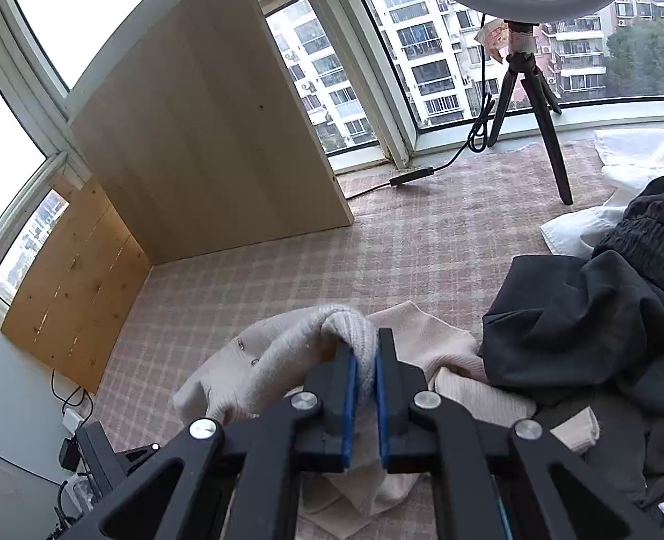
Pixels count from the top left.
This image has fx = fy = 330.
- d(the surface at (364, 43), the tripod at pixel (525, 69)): 21.3 centimetres.
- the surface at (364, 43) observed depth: 36.2 centimetres.
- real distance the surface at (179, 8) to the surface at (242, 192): 29.5 centimetres.
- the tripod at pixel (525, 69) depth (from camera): 26.1 centimetres.
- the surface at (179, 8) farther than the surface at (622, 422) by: 15.6 centimetres.
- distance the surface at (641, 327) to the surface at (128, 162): 72.9 centimetres.
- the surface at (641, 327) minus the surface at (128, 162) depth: -37.8 centimetres.
